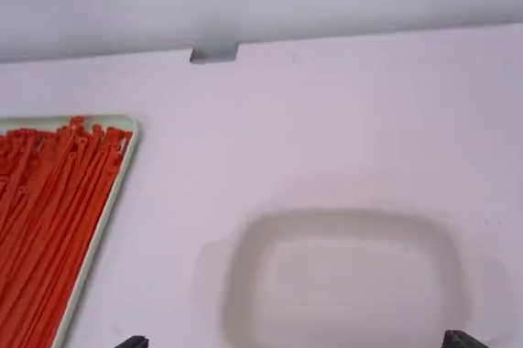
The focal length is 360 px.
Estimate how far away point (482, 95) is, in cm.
37.6
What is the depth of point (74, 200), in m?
0.389
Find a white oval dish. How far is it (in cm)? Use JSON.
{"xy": [343, 291], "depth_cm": 30.4}
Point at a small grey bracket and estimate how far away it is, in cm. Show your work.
Location: (215, 53)
Edge pixels: (190, 54), (237, 51)
Span in the image = √((237 − 190)² + (54 − 51)²) = 47 px
True span ≈ 6.6 cm
Distance from the camera = focal length × true span ÷ span in the image = 360 × 6.6 ÷ 47 = 50.6 cm
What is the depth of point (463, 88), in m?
0.384
